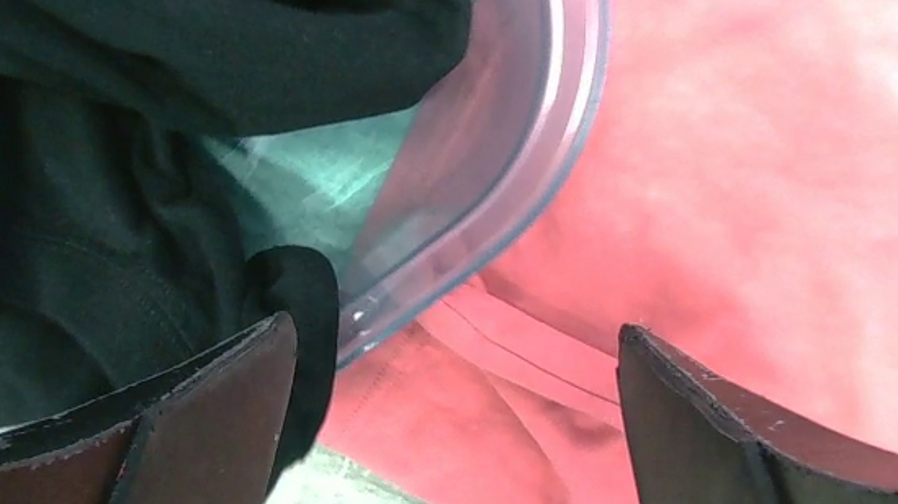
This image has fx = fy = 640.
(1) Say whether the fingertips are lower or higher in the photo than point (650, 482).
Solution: higher
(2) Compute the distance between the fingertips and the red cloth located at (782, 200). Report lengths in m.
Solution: 0.167
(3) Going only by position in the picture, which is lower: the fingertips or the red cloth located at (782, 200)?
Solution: the fingertips
